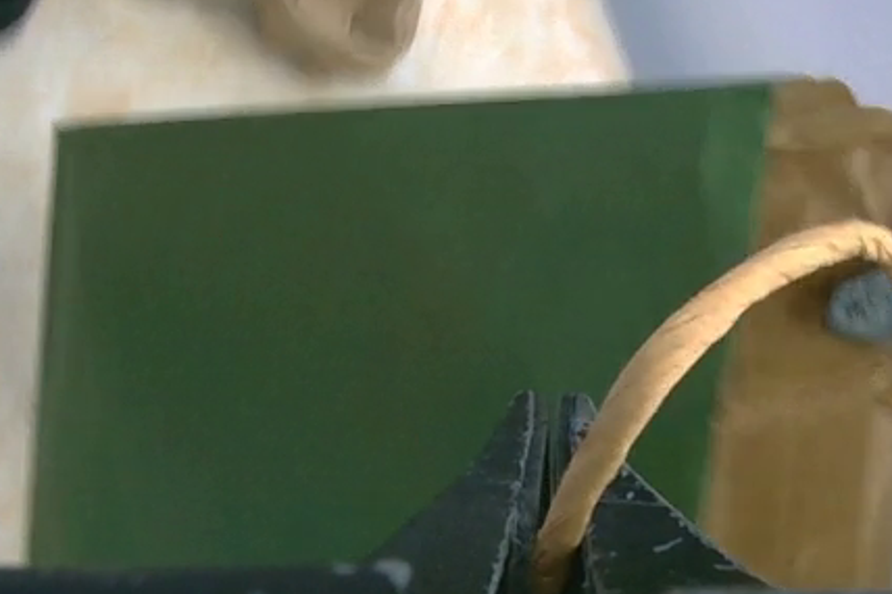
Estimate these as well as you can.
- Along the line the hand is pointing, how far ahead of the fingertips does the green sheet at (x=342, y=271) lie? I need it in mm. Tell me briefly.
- 55 millimeters along the approach axis.
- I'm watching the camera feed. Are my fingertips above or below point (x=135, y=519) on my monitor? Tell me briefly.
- In the image, the fingertips are above point (x=135, y=519).
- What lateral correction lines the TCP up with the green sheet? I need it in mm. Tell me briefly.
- I'd say 48 millimeters left.
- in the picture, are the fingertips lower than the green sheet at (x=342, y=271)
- Yes.
